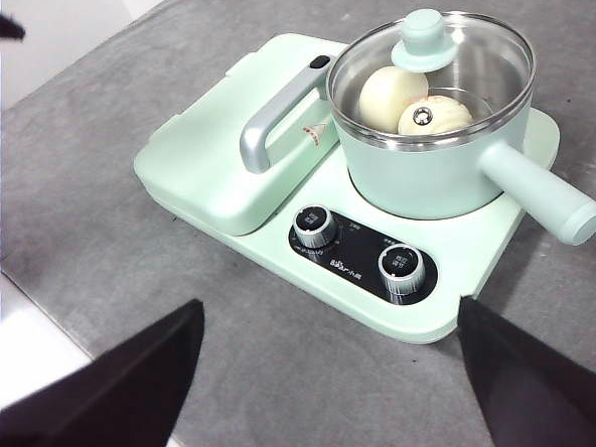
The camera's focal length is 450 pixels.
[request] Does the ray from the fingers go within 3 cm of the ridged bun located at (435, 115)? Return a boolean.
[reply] False
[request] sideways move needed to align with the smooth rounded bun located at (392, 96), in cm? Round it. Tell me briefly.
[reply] Close to 5 cm to the right.
